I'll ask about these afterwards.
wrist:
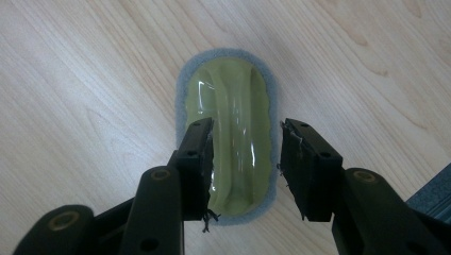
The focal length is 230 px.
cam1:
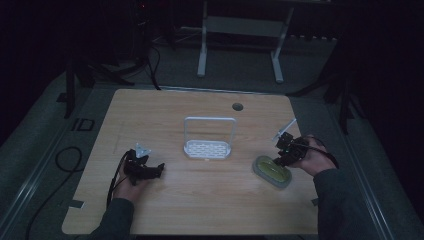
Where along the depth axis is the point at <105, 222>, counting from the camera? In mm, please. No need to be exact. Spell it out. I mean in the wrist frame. Sixty-two millimetres
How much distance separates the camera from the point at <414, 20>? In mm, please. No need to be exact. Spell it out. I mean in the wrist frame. Two hundred eleven millimetres
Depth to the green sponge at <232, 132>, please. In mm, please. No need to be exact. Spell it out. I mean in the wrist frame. One hundred fifty-four millimetres
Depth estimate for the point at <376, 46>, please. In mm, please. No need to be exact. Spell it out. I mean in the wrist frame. Two hundred nine millimetres
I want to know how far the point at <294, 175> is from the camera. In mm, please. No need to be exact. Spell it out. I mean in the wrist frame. Eighty-nine millimetres
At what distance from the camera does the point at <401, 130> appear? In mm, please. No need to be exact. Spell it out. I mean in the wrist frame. Two hundred fifteen millimetres
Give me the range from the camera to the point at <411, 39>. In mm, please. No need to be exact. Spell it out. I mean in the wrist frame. Two hundred twelve millimetres
